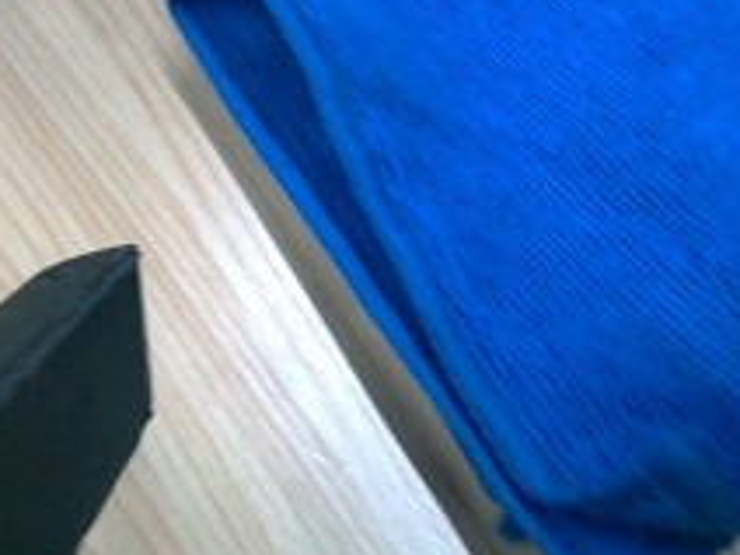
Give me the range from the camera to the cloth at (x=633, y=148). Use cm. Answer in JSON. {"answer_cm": 14.3}
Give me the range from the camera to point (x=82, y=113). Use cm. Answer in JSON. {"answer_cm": 16.6}
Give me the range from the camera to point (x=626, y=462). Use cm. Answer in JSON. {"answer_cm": 11.2}
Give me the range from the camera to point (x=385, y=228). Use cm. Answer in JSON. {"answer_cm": 13.2}
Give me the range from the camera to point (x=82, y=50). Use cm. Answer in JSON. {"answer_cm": 17.5}
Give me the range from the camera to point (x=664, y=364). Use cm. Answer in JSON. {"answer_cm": 12.1}
